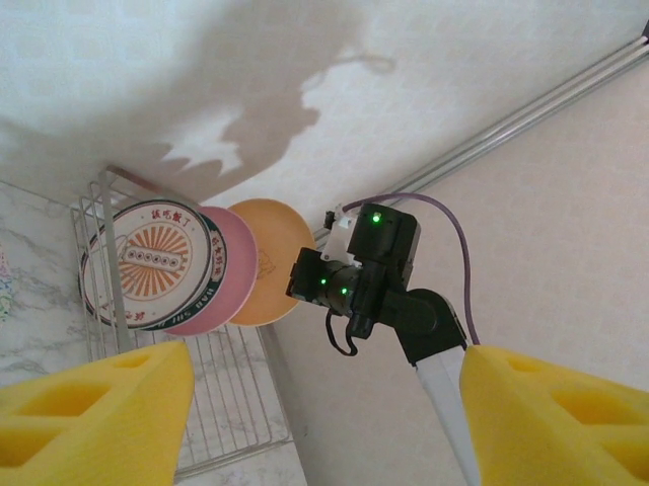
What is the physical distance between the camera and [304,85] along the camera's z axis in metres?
0.540

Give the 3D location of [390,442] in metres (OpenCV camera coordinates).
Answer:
(0.129, 0.384, 0.750)

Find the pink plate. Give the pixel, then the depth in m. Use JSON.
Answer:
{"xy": [235, 284], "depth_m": 0.543}

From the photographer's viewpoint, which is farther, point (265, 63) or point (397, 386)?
point (397, 386)

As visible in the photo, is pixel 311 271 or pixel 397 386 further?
pixel 397 386

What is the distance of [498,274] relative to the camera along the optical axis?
0.753 m

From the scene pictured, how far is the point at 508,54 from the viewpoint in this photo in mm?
633

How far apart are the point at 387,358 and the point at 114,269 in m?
0.548

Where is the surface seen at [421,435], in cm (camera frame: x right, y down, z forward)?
(18.2, 36.1, 73.0)

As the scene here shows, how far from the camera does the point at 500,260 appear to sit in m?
0.759

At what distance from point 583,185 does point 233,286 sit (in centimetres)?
65.5

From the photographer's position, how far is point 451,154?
2.725 feet

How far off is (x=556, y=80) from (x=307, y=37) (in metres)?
0.542

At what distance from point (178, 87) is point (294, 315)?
578mm

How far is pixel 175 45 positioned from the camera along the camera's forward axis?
1.413 feet

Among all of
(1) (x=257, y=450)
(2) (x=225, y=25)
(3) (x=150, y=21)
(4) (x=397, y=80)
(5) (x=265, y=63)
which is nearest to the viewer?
(3) (x=150, y=21)

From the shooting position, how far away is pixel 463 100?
2.290ft

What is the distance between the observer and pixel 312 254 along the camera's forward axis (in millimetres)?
504
